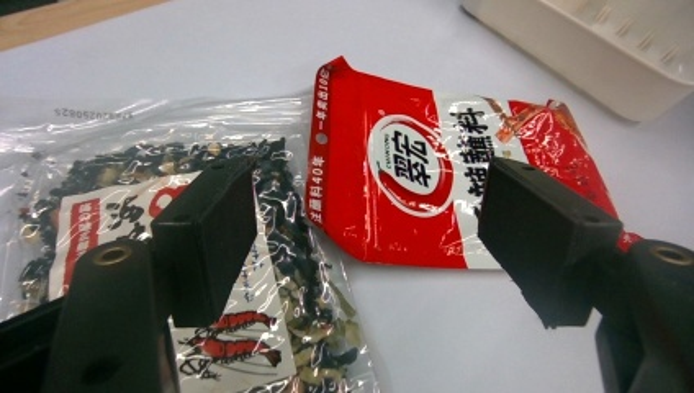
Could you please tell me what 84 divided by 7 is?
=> It is 12.
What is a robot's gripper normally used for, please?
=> It is normally used for grasping and holding objects.
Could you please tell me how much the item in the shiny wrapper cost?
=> Sorry, the photo can't show that.
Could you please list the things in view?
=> A red packet, a clear bag of dried food, a cream plastic container, a white surface and black gripper fingers.
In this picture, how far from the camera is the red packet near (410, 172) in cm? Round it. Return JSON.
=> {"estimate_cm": 25}
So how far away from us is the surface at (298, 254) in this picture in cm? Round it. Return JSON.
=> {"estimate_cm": 19}
